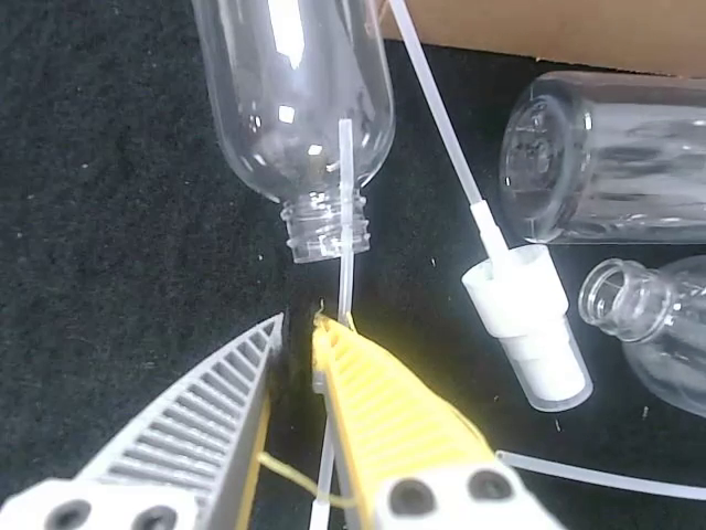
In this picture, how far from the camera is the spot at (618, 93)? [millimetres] I'd estimate 119 millimetres.
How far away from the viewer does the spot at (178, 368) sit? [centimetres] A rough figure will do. About 14 centimetres from the camera.
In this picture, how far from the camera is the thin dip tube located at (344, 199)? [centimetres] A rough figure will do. Looks like 12 centimetres.
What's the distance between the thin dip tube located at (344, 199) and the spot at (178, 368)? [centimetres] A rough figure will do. Straight line: 7 centimetres.
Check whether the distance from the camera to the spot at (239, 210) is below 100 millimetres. No.
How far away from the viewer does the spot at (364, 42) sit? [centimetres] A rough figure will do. Somewhere near 12 centimetres.
